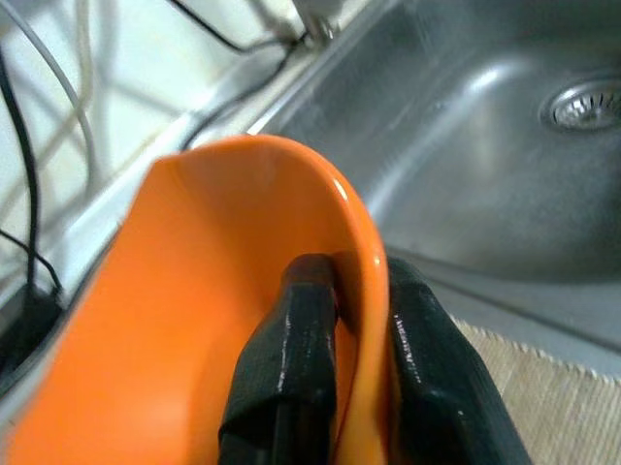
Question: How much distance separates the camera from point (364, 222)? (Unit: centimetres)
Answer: about 7.9 cm

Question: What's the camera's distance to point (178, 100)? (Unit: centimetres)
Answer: about 43.2 cm

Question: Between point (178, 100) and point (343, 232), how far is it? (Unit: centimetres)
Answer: about 41.1 cm

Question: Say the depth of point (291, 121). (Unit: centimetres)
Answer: about 40.0 cm

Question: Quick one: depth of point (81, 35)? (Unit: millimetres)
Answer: about 356 mm

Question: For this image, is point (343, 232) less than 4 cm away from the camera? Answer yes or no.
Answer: no

